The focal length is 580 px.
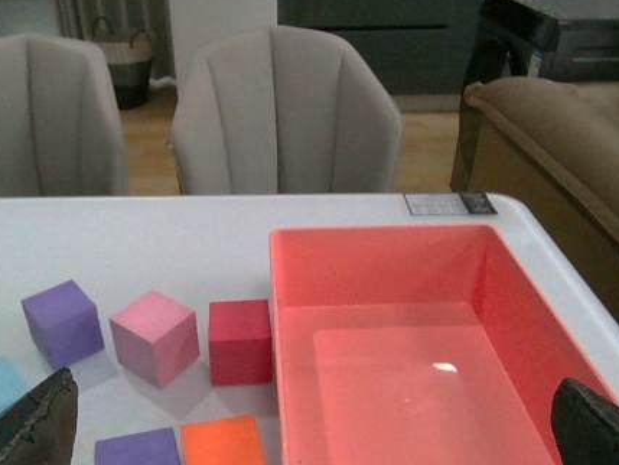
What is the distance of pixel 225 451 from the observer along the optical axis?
0.418 metres

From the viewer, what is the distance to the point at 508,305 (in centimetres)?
58.9

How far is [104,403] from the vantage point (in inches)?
21.12

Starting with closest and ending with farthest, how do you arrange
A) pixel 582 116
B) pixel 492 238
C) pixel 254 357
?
1. pixel 254 357
2. pixel 492 238
3. pixel 582 116

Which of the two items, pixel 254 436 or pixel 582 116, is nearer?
pixel 254 436

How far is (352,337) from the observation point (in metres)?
0.627

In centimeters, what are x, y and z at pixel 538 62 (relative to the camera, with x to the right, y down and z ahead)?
(70.6, -52.3, 185.7)

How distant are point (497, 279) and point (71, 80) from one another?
2.896ft

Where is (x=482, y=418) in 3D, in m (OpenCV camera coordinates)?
(0.160, 0.172, 0.535)

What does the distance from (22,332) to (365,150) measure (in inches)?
29.54

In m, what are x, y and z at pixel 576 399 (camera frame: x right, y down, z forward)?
(0.044, 0.027, 0.095)

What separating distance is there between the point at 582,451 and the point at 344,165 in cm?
111.7

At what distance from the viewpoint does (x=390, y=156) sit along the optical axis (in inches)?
45.34

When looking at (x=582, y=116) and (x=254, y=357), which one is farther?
(x=582, y=116)

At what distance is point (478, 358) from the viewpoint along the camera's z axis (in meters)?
0.606

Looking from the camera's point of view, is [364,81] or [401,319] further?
[364,81]

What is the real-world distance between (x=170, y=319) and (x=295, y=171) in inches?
27.37

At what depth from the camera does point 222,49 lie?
3.637 feet

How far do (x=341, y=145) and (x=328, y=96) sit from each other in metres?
0.100

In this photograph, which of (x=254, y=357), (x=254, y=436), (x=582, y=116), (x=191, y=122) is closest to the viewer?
(x=254, y=436)

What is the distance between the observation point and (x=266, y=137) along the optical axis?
1.171m

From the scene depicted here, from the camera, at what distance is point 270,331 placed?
21.25 inches

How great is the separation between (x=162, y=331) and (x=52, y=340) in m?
0.115
